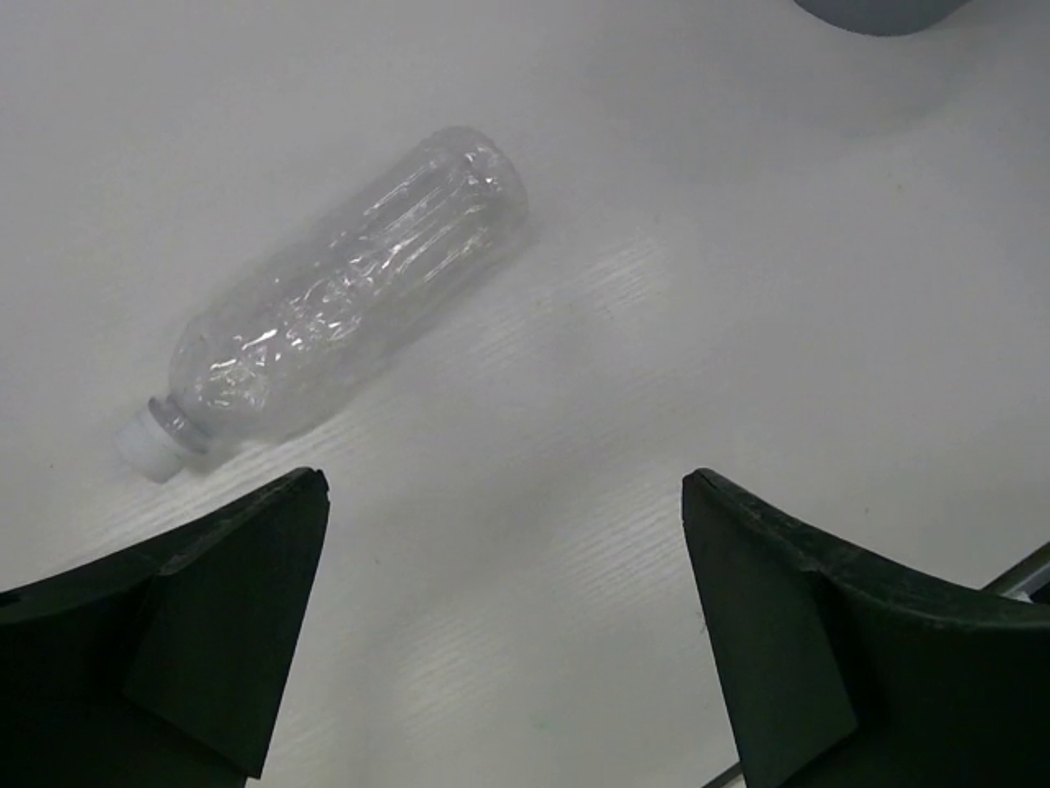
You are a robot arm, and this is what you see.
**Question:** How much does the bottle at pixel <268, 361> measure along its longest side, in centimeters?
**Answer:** 20.7

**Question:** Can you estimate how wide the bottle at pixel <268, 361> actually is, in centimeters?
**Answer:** 7.6

